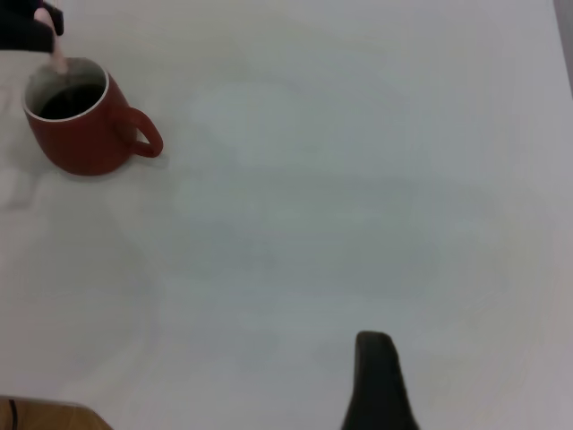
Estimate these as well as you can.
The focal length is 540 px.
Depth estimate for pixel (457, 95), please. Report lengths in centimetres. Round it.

62 centimeters.

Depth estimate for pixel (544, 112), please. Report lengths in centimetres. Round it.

61 centimeters.

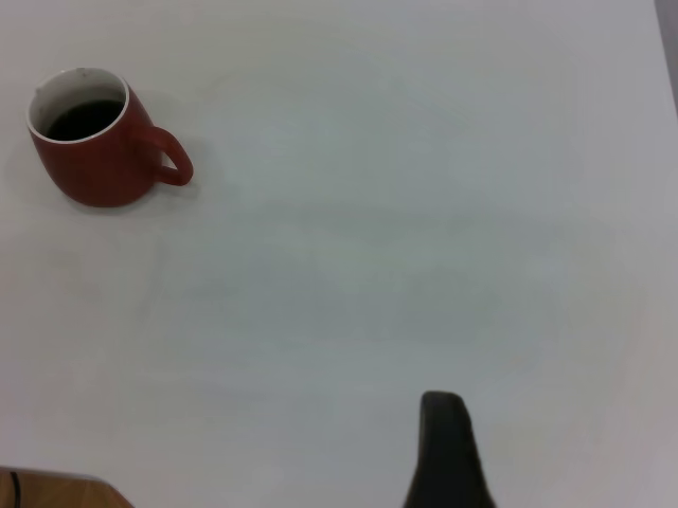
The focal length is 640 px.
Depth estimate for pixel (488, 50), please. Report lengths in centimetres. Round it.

66 centimeters.

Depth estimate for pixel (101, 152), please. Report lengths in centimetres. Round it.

50 centimeters.

